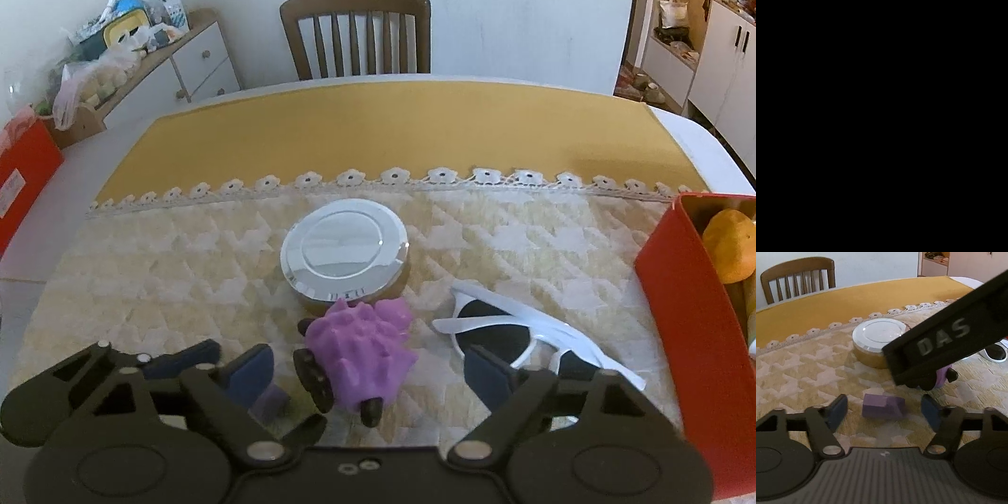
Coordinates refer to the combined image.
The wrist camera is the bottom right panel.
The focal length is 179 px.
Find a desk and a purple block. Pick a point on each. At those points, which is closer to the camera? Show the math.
Desk: at (767, 382), depth ≈ 18.0 cm
Purple block: at (883, 407), depth ≈ 14.4 cm
Compare the depths: 14.4 < 18.0
Closer to the camera: purple block
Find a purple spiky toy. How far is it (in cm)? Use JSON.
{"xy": [943, 376], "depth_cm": 15.4}
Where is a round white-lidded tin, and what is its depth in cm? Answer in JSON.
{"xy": [879, 339], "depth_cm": 20.3}
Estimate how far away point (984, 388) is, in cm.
17.5
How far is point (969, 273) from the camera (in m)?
2.01
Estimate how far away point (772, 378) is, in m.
0.18
